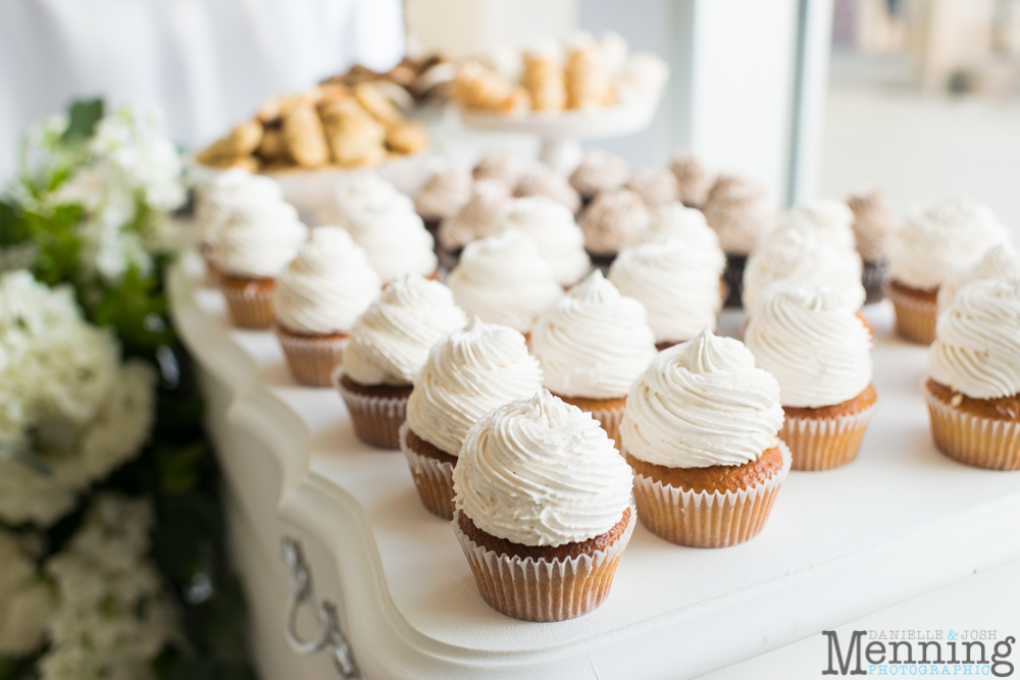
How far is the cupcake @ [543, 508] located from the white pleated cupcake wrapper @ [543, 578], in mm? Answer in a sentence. The actual distance between the cupcake @ [543, 508] and the white pleated cupcake wrapper @ [543, 578] is close to 27 mm.
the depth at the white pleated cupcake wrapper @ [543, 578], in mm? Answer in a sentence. The camera sees the white pleated cupcake wrapper @ [543, 578] at a depth of 484 mm.
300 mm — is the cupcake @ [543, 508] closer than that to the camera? No
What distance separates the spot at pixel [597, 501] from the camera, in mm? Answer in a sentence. The image puts the spot at pixel [597, 501] at a depth of 489 mm.
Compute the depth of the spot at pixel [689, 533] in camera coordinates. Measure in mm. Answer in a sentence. The distance between the lens and the spot at pixel [689, 533] is 522 mm.
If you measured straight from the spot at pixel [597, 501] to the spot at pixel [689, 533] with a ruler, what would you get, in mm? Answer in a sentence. A string stretched from the spot at pixel [597, 501] to the spot at pixel [689, 533] would measure 55 mm.
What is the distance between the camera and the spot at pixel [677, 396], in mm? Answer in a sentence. From the lens, the spot at pixel [677, 396] is about 522 mm away.
